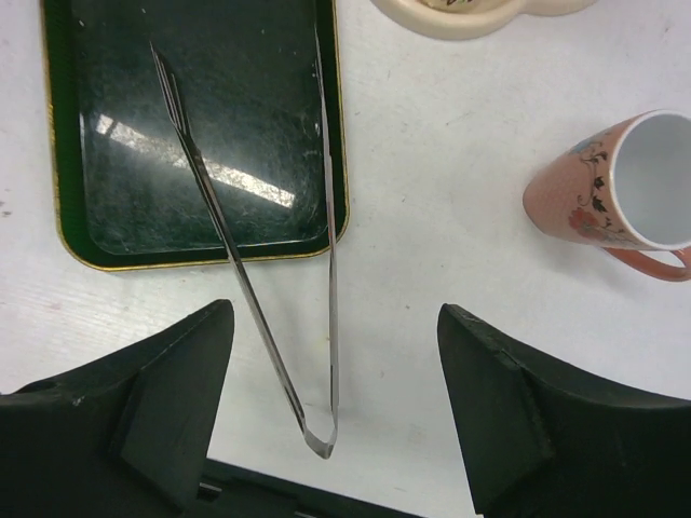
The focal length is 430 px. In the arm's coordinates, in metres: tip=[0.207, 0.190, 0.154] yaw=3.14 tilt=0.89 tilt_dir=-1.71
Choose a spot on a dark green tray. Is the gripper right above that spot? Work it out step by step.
Dark green tray: at (241, 56)
Spot straight below the gripper: (300, 285)
Error right in the image ~ -0.043 m
Error up in the image ~ 0.159 m
Image right, in the arm's axes = (cos(yaw), sin(yaw)) = (cos(3.14), sin(3.14)) = (-1.000, 0.002)
Image up, in the arm's axes = (-sin(yaw), cos(yaw)) = (-0.002, -1.000)
Move = error right * image right + error up * image up = -0.043 * (-1.000, 0.002) + 0.159 * (-0.002, -1.000) = (0.043, -0.159) m
New position = tip + move = (0.207, 0.190) + (0.043, -0.159) = (0.250, 0.031) m
Length of the move = sqrt(0.043**2 + (-0.159)**2) = 0.165 m
Lined up (within 0.02 m)? 0.165 >= 0.02, so no
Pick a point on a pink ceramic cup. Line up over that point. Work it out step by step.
Pink ceramic cup: at (629, 167)
Spot straight below the gripper: (300, 285)
Error right in the image ~ 0.225 m
Error up in the image ~ 0.083 m
Image right, in the arm's axes = (cos(yaw), sin(yaw)) = (cos(3.14), sin(3.14)) = (-1.000, 0.002)
Image up, in the arm's axes = (-sin(yaw), cos(yaw)) = (-0.002, -1.000)
Move = error right * image right + error up * image up = 0.225 * (-1.000, 0.002) + 0.083 * (-0.002, -1.000) = (-0.225, -0.083) m
New position = tip + move = (0.207, 0.190) + (-0.225, -0.083) = (-0.018, 0.107) m
Length of the move = sqrt((-0.225)**2 + (-0.083)**2) = 0.240 m
Lined up before moving (within 0.02 m)? 0.240 >= 0.02, so no
